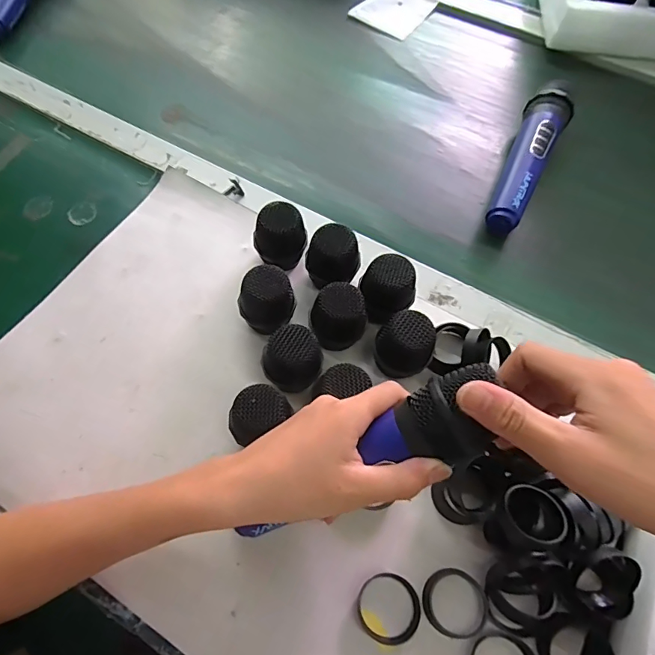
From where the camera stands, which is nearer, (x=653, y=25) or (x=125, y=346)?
(x=125, y=346)

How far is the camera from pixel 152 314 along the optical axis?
401mm

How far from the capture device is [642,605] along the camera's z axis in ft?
0.969

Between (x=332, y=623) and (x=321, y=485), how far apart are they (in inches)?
5.18

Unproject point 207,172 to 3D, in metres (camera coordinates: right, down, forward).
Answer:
(-0.130, -0.166, 0.479)

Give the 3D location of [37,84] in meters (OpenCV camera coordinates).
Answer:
(-0.349, -0.291, 0.523)

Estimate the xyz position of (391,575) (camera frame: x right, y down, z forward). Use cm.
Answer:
(4.6, 18.1, 31.5)

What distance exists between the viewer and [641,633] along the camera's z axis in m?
0.284

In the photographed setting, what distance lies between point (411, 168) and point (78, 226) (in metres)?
0.368

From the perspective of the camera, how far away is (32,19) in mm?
604

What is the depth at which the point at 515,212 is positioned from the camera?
456 mm

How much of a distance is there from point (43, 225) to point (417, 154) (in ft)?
1.370

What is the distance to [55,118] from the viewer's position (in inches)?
19.88

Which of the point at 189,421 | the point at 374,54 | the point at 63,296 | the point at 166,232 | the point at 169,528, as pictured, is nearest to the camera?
the point at 169,528

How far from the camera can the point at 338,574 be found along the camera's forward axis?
0.315 m

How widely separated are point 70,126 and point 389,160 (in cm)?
37.0

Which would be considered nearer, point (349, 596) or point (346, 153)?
point (349, 596)

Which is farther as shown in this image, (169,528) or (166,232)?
(166,232)

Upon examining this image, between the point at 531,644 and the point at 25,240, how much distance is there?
559 mm

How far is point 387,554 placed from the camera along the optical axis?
0.322 m

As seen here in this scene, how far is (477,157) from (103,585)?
1.836 ft

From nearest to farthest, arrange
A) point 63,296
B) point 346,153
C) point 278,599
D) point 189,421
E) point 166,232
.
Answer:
1. point 278,599
2. point 189,421
3. point 63,296
4. point 166,232
5. point 346,153

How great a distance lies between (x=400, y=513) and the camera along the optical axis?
338 mm
